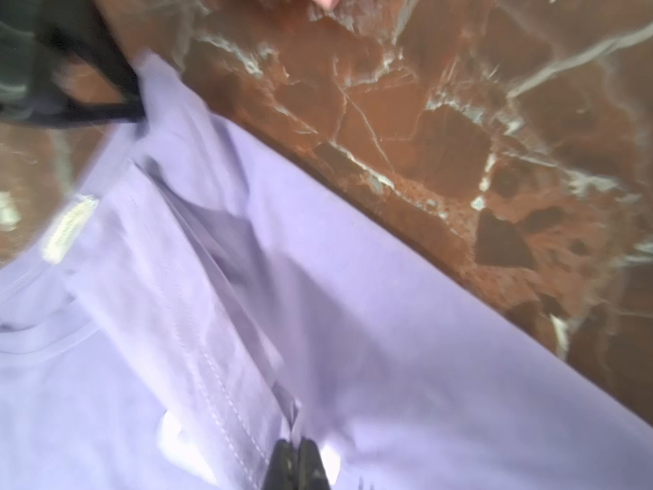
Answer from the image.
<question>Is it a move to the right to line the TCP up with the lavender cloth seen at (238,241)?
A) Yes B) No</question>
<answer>B</answer>
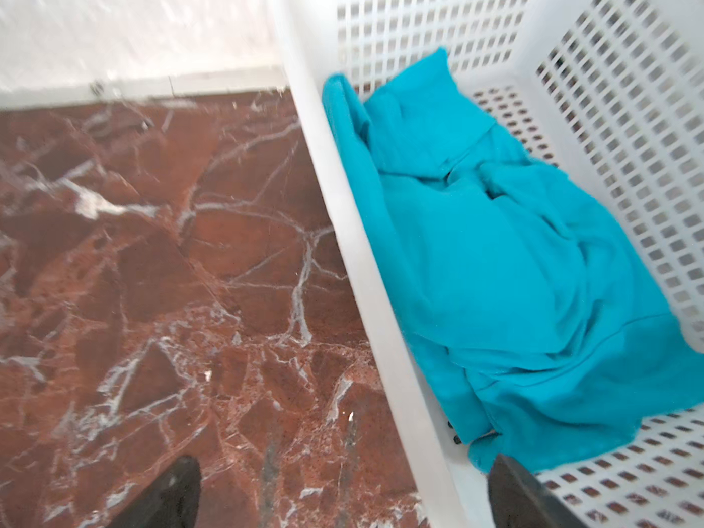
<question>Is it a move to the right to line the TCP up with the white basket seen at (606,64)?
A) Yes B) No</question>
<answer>A</answer>
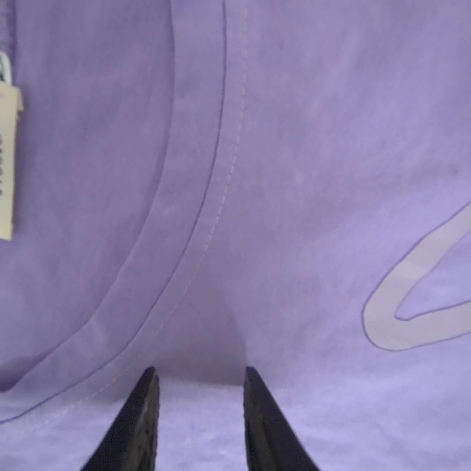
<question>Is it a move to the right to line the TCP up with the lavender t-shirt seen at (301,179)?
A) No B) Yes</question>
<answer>B</answer>
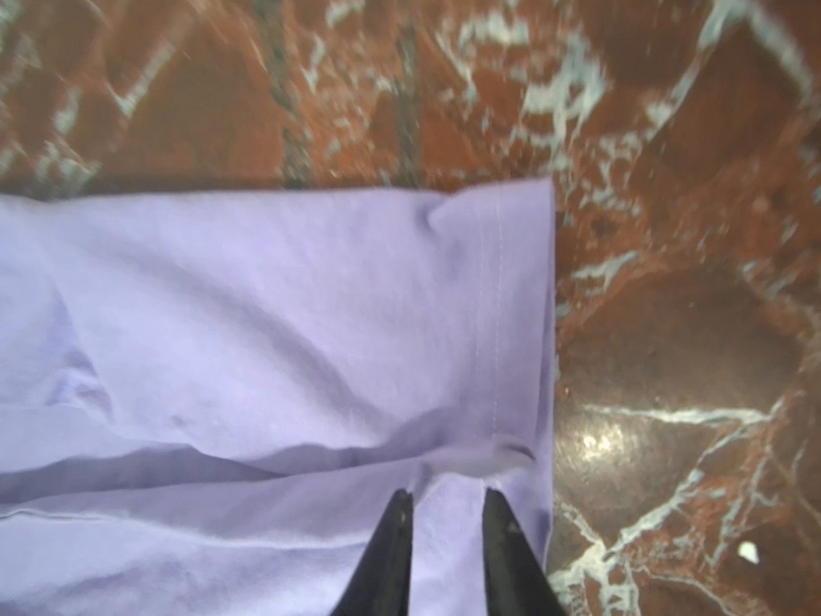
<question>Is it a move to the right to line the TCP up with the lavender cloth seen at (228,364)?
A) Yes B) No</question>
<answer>B</answer>
